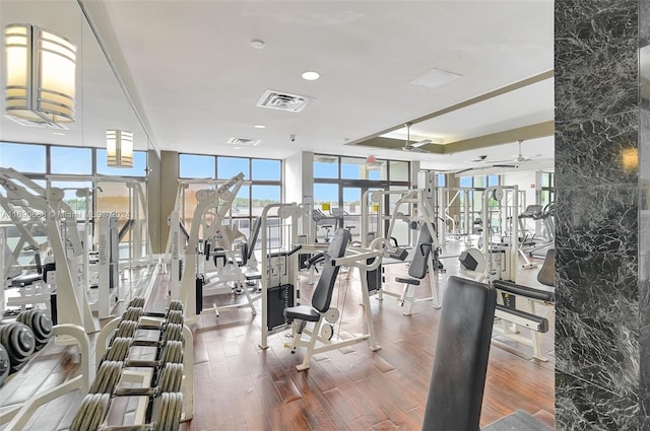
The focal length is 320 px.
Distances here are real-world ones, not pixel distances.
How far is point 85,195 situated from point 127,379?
144 centimetres

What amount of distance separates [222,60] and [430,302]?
385 centimetres

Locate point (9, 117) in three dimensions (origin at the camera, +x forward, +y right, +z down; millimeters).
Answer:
(1416, -1405, -439)

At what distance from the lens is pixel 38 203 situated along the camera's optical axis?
1755 millimetres

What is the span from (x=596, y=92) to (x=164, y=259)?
733cm

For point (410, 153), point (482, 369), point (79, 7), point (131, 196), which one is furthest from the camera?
point (410, 153)

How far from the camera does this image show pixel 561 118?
173cm

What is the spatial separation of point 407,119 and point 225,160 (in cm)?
536

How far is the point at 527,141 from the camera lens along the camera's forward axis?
21.5 feet

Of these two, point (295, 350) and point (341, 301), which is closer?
point (295, 350)

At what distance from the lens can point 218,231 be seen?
16.4 ft

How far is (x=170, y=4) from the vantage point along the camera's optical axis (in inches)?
84.4

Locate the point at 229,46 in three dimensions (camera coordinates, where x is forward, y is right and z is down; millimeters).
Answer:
(2662, -804, -1421)

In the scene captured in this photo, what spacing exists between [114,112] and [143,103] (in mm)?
1377

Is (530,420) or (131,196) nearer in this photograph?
(530,420)

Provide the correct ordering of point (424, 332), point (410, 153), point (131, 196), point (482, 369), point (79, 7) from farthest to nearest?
point (410, 153)
point (131, 196)
point (424, 332)
point (79, 7)
point (482, 369)

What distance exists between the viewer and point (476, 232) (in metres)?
10.1

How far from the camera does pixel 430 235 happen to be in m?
4.38

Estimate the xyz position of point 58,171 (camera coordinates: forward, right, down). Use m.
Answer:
(2.00, -1.68, -0.28)

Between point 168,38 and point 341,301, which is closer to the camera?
point 168,38

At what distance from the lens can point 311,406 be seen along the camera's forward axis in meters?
2.12

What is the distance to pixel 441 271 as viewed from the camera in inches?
241

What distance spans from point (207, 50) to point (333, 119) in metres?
2.53
